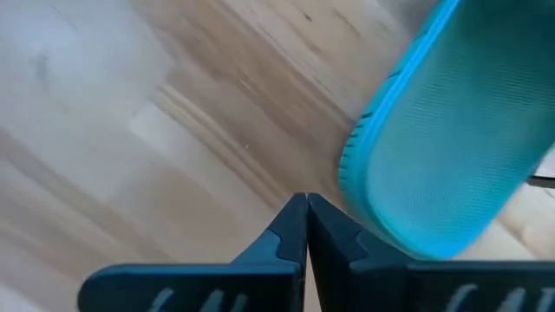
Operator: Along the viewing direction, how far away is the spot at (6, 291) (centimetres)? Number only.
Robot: 12.7
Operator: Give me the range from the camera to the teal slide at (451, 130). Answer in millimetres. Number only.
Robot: 143
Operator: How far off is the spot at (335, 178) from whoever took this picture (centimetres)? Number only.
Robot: 15.3
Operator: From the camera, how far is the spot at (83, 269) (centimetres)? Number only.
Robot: 13.2
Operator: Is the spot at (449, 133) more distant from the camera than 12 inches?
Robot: no
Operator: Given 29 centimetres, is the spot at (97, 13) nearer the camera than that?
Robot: yes
